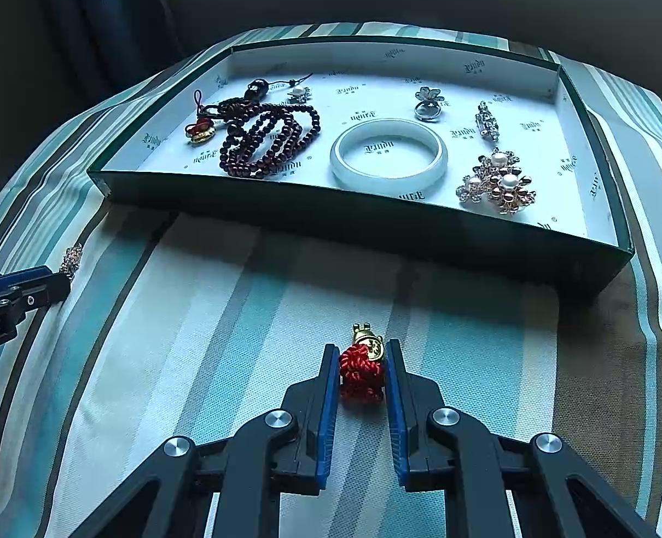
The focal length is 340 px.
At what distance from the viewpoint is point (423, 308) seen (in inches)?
5.42

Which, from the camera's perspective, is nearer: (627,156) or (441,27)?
(627,156)

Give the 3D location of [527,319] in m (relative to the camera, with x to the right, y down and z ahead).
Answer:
(0.084, 0.022, 0.125)

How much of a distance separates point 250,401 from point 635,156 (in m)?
0.32

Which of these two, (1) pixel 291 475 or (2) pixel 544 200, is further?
(2) pixel 544 200

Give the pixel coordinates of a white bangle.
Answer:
[389, 156]

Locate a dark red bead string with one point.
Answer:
[271,140]

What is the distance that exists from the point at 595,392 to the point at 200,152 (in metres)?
0.28

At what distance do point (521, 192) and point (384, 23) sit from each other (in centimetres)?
42.1

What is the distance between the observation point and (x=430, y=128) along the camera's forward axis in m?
0.19

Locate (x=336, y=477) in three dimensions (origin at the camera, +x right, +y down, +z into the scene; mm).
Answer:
(0, 76, 105)

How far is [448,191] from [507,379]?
104 mm

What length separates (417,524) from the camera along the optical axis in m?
0.09

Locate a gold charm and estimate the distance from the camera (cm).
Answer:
(363, 367), 11.2 cm

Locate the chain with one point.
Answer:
(71, 259)

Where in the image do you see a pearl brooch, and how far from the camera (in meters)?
(501,184), 0.147 meters

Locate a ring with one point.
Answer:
(427, 108)

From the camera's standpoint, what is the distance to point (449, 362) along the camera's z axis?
0.402 feet

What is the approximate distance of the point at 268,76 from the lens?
0.30 metres

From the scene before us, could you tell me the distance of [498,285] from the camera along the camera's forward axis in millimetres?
137

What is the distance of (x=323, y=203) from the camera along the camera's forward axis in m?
0.14

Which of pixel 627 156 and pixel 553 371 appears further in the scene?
pixel 627 156

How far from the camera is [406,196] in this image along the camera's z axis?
172mm
